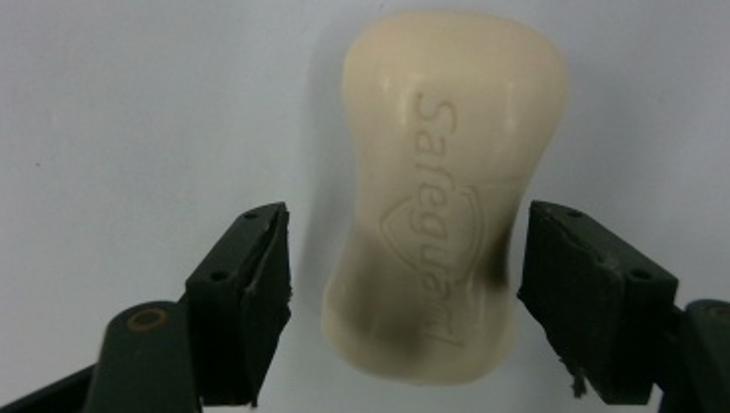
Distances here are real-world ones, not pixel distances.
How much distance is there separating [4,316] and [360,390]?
4.79 inches

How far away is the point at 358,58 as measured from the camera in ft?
0.325

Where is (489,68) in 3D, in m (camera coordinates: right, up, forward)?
(0.026, 0.029, 0.090)

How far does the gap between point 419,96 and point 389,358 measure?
65mm

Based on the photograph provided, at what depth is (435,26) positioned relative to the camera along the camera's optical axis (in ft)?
0.315

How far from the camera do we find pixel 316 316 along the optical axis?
140mm

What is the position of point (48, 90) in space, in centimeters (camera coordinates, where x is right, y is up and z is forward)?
(-9.0, 3.3, 12.3)

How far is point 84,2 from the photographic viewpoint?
0.116 m

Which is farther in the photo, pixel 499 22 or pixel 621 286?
pixel 499 22

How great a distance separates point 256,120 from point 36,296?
0.096 meters

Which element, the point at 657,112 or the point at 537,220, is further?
the point at 657,112

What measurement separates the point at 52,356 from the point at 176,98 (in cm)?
10.2

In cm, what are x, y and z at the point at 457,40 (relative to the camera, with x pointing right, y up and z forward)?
(2.0, 3.6, 9.3)

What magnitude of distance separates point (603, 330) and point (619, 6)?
0.085 m

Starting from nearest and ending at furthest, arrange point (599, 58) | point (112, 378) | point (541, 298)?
point (112, 378) < point (541, 298) < point (599, 58)

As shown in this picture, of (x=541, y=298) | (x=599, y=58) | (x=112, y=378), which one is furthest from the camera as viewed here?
(x=599, y=58)

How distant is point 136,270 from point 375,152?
0.091 m

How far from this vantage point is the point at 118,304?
143mm

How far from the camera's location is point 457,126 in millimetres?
92

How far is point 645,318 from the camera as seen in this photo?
68 mm

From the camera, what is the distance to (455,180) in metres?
0.096

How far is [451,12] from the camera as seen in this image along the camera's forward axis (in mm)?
102

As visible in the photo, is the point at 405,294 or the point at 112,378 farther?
the point at 405,294
